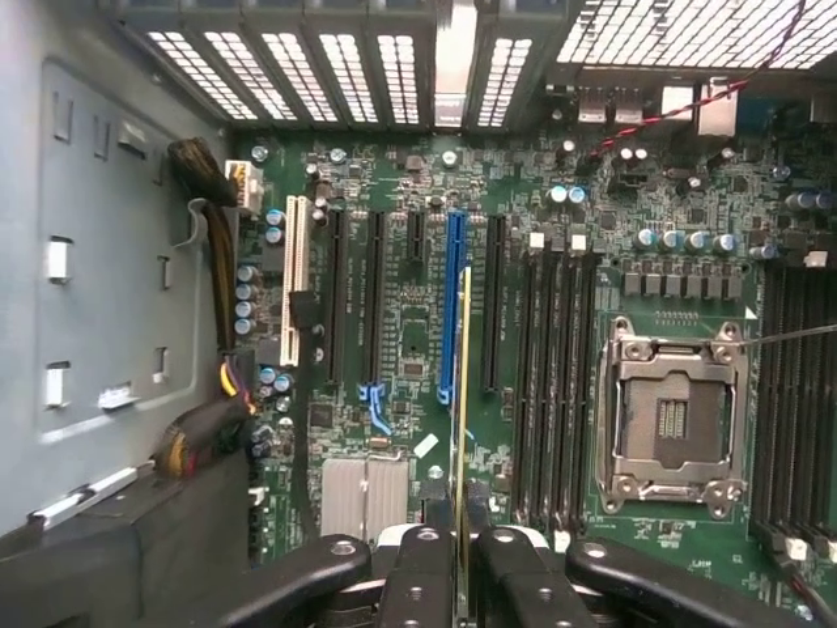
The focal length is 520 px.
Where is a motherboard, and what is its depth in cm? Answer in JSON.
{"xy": [544, 306], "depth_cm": 26.4}
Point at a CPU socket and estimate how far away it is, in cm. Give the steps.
Pixel: (672, 393)
Edges: (669, 500), (677, 337)
Size in pixels = √((677 - 669)² + (500 - 337)²) = 163 px
Actual size ≈ 8.4 cm
Distance from the camera = focal length × actual size / size in pixels = 520 × 8.4 / 163 = 26.8 cm
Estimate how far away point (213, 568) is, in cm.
21.4
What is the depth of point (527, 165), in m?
0.27
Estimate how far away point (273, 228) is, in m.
0.26
